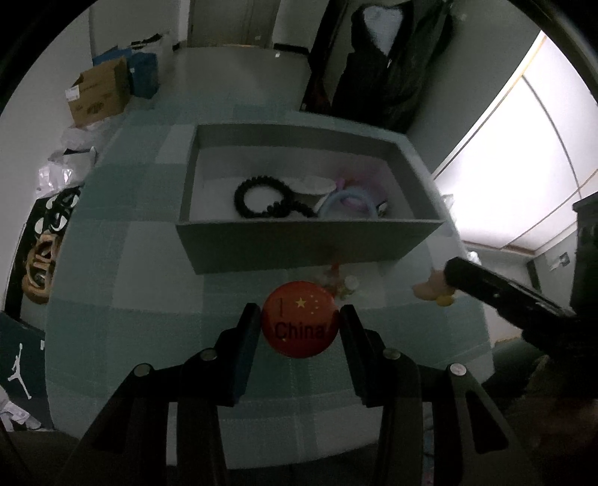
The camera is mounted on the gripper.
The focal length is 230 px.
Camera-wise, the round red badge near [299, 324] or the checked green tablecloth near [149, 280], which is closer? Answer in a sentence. Of the checked green tablecloth near [149, 280] and the round red badge near [299, 324], the one nearer the lens is the round red badge.
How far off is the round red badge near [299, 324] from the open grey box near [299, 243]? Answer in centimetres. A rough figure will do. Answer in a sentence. The distance of the open grey box near [299, 243] from the round red badge near [299, 324] is about 5 cm.
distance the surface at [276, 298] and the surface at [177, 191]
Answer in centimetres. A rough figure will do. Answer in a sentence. In the real scene, the surface at [276, 298] and the surface at [177, 191] are separated by 14 cm, point to point.
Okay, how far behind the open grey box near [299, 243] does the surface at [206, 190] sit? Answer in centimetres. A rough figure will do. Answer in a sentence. The additional distance from the camera to the surface at [206, 190], beyond the open grey box near [299, 243], is 5 cm.
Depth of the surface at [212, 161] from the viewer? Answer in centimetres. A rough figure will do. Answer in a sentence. The photo places the surface at [212, 161] at a depth of 17 cm.
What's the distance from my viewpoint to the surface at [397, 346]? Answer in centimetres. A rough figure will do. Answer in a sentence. Measured from the camera, the surface at [397, 346] is 16 cm away.
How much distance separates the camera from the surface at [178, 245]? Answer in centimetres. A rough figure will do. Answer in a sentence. The surface at [178, 245] sits 16 cm from the camera.
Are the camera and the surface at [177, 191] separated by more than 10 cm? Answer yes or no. Yes
